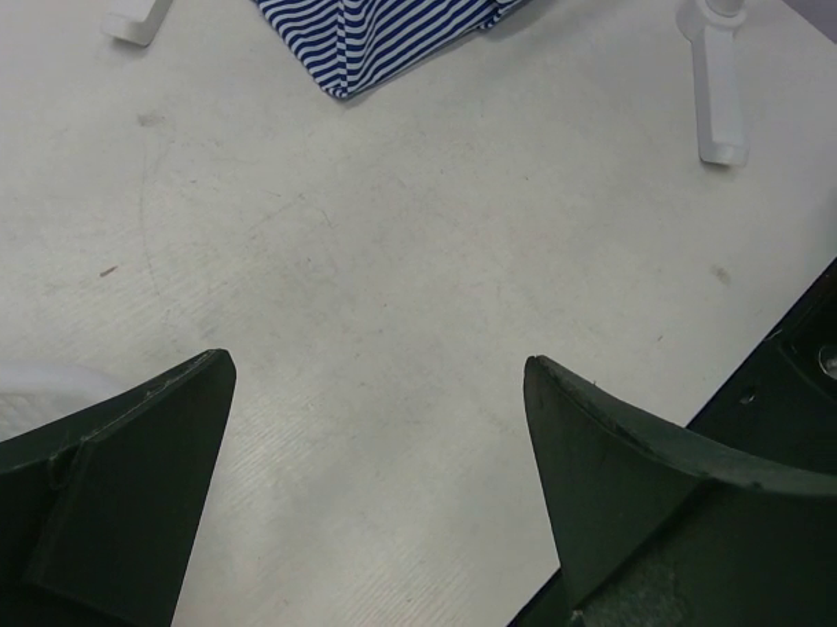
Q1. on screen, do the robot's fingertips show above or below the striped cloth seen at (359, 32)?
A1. below

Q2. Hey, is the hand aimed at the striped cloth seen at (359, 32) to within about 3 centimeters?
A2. nope

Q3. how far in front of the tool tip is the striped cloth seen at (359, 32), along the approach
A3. approximately 32.1 centimeters

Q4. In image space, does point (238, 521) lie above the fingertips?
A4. nope

